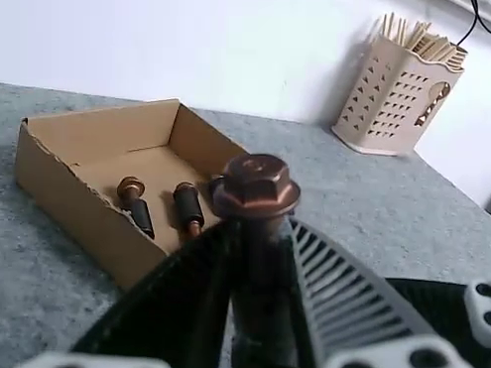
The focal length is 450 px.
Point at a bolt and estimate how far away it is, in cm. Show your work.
Pixel: (256, 189)
Opposite edges: (255, 154), (255, 219)
Apparent size = 219 - 154 = 65 px
Physical size ≈ 1.6 cm
Depth = focal length · physical size / apparent size = 450 · 1.6 / 65 = 11.1 cm
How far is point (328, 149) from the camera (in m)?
0.61
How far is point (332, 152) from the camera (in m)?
0.61
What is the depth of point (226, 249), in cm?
11.1
